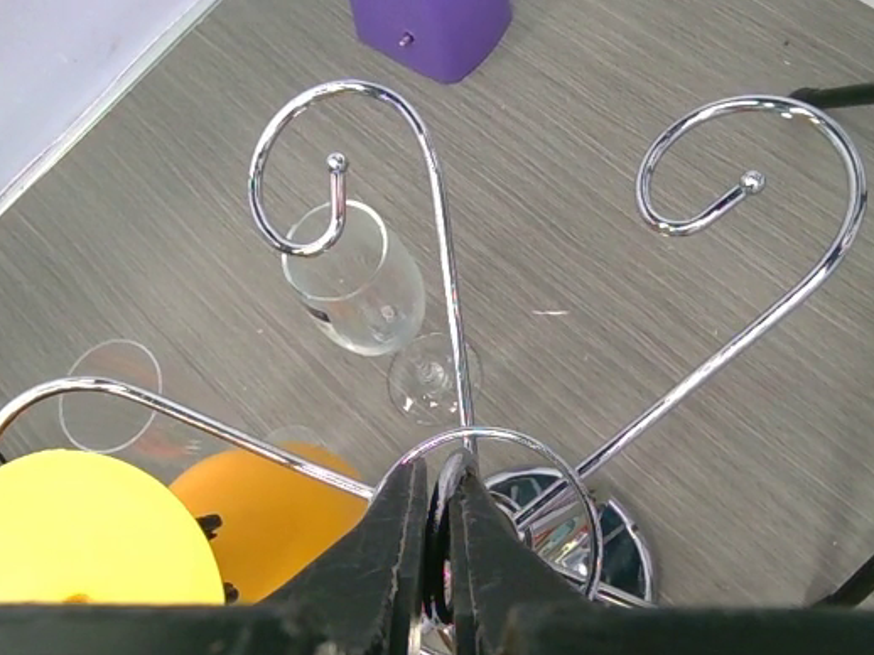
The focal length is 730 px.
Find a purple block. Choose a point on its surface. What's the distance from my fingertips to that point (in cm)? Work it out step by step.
Where the fingertips would meet: at (437, 485), depth ≈ 14.9 cm
Purple block: at (436, 29), depth ≈ 53.6 cm
Forward = object depth - fingertip depth = 53.6 - 14.9 = 38.7 cm
Right of the fingertips ≈ -0.9 cm
Down from the fingertips ≈ -29.2 cm
Total distance = √(forward² + right² + down²) = √(38.7² + (-0.9)² + (-29.2)²) = 48.5 cm
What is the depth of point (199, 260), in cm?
58.8
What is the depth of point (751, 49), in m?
0.542
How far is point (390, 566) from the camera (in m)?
0.093
